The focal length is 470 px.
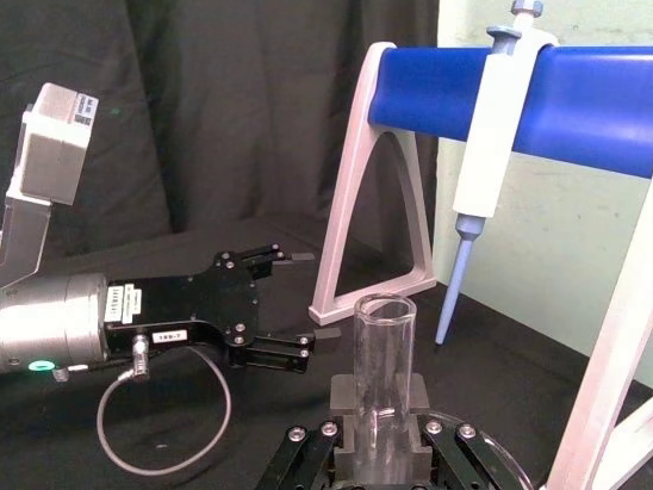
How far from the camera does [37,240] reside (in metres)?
0.24

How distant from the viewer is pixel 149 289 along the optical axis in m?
0.32

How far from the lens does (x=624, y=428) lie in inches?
13.46

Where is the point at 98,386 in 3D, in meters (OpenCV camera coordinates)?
(-0.200, 0.124, 0.416)

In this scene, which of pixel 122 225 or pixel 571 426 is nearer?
pixel 571 426

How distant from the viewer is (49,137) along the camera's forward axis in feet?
0.67

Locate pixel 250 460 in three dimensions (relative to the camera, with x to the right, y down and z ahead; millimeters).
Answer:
(-54, 156, 340)

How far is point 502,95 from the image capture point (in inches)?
11.34

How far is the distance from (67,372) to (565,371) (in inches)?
16.11

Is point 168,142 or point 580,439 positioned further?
point 168,142

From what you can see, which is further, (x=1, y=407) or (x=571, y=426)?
(x=1, y=407)

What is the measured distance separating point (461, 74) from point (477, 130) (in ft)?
0.25

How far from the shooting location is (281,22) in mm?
704

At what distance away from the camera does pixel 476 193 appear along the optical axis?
30.6cm

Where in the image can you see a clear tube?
(384, 361)

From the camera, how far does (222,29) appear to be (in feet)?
2.21

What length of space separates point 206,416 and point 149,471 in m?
0.08

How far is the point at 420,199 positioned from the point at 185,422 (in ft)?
1.06
